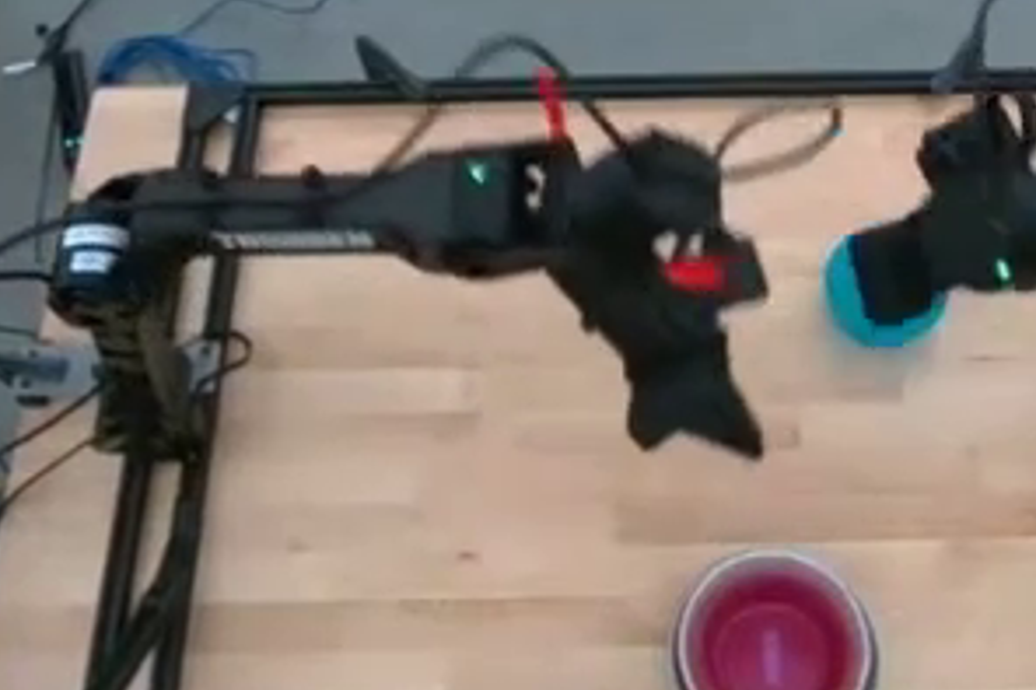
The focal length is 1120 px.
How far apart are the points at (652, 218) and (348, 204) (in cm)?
18.0
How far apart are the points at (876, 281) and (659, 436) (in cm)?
16.6
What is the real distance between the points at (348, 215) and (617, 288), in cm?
16.5
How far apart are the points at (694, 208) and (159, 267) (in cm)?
32.1
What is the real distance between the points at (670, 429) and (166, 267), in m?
0.31
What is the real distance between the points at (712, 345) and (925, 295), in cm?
14.3
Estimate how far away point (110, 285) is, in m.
0.66
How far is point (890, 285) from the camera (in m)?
0.68
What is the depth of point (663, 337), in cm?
68.8
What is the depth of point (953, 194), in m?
0.61
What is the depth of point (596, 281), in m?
0.68
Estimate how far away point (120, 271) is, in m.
0.66
